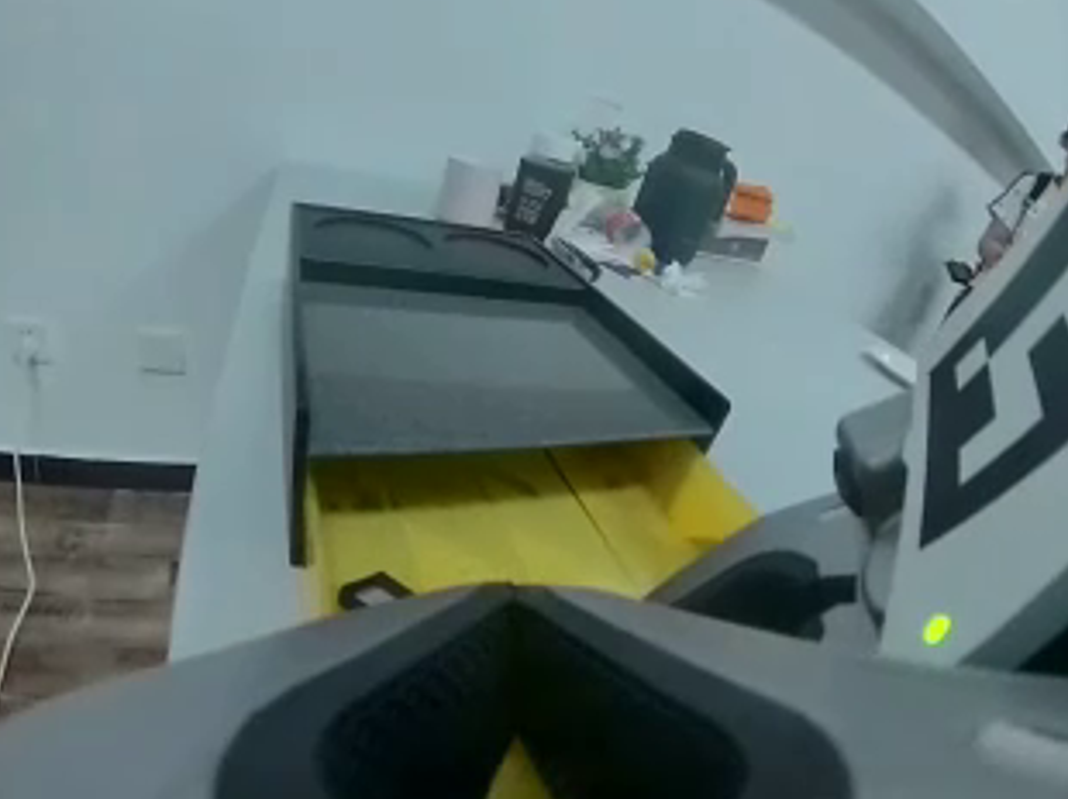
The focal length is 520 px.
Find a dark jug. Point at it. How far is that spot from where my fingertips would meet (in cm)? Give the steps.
Where the fingertips would meet: pixel (547, 568), depth ≈ 11.0 cm
Dark jug: pixel (690, 180), depth ≈ 81.3 cm
Forward = object depth - fingertip depth = 81.3 - 11.0 = 70.3 cm
Right of the fingertips ≈ 28.7 cm
Down from the fingertips ≈ -30.0 cm
Straight-line distance = sqrt(forward^2 + right^2 + down^2) = sqrt(70.3^2 + 28.7^2 + (-30.0)^2) = 81.6 cm
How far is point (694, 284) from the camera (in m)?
0.748
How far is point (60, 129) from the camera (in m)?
0.689
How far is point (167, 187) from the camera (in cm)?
80.3
